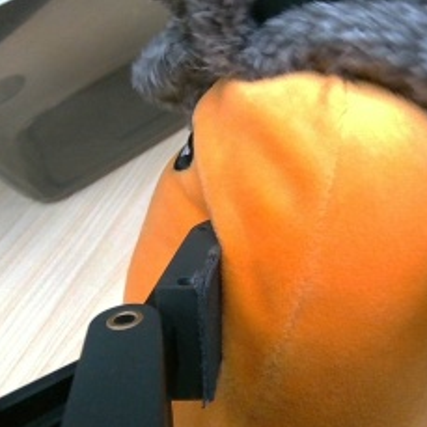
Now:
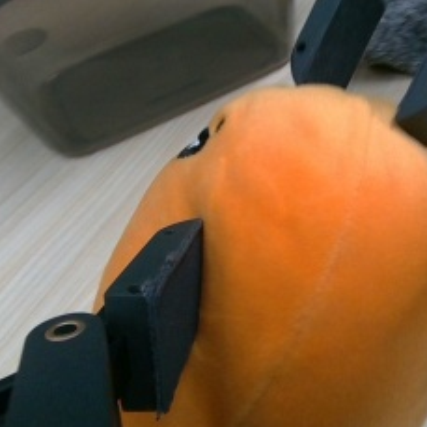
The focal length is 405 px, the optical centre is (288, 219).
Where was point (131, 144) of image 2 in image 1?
[106, 182]
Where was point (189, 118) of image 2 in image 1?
[159, 151]
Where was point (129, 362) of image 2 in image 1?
on the gripper
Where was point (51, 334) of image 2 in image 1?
on the gripper
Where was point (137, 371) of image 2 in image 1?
on the gripper
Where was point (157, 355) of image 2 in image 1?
on the gripper
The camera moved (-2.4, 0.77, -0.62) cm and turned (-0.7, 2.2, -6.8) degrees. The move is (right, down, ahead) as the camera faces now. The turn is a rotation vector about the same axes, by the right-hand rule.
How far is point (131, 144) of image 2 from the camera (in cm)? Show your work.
Same point in image 1: (106, 182)
Lens distortion: small
Without the rotation = (106, 182) rotated by (0.7, -2.2, 6.8) degrees = (93, 154)
Parallax in x = 93 - 131 = -38 px
Pixels from centre = 93 - 288 = -195 px
Depth = (focal length * move right - pixels from centre * move ahead) / parallax = (405 * (-2.4) - (-195) * (-0.62)) / (-38) = (-972 - 120.9) / (-38) = -1092.9 / (-38) = 28.8 cm
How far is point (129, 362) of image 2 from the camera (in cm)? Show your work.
Same point in image 1: it moves with the camera, so can't triangulate
Depth by eye: about 6.7 cm
